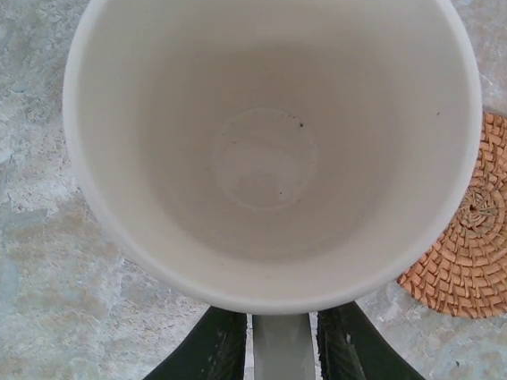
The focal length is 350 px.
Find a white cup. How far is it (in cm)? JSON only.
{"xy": [274, 114], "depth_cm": 14.3}
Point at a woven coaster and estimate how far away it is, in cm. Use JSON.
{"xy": [498, 252], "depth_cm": 18.0}
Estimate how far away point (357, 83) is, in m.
0.106
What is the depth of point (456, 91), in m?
0.073
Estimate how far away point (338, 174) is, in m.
0.121
